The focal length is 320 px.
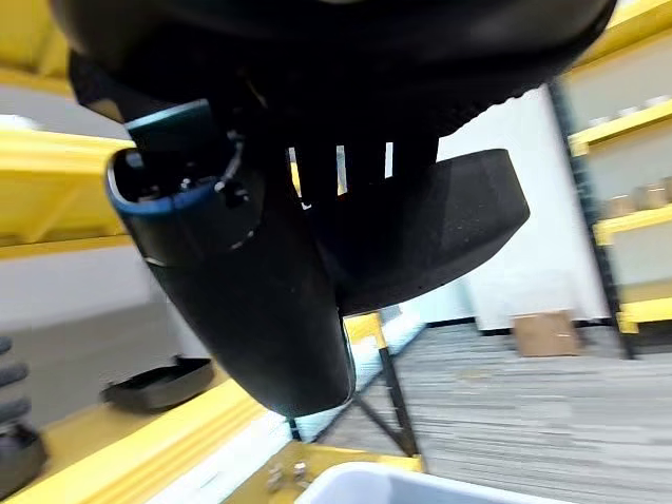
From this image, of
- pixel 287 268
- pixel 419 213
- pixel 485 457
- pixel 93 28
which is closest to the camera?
pixel 93 28

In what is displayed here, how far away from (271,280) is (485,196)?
0.214ft

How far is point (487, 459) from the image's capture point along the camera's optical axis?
1.069m

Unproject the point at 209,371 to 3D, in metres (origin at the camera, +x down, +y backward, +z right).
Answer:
(0.182, -0.481, -0.194)

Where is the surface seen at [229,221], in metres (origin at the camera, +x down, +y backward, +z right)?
(-0.005, -0.057, -0.019)

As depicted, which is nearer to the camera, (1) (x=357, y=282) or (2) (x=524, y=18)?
(2) (x=524, y=18)

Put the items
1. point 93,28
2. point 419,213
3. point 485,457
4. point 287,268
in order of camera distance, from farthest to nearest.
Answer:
point 485,457 > point 419,213 > point 287,268 > point 93,28

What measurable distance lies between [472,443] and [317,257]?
1.381 m

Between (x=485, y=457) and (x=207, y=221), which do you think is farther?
(x=485, y=457)

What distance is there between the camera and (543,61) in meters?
0.053

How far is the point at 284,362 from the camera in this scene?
0.077 meters

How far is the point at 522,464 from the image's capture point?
1010 millimetres

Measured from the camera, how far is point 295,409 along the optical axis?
0.298ft

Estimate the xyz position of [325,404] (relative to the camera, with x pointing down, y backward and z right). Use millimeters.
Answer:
(44, -91, -3)

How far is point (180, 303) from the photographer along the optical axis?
66 millimetres

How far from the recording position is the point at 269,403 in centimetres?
9.0

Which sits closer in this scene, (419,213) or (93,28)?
(93,28)

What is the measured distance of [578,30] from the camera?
4.9 centimetres

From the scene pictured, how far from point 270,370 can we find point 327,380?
16mm

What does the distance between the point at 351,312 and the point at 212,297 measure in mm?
40

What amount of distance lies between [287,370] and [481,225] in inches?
2.56

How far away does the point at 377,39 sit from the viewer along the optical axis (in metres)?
0.045
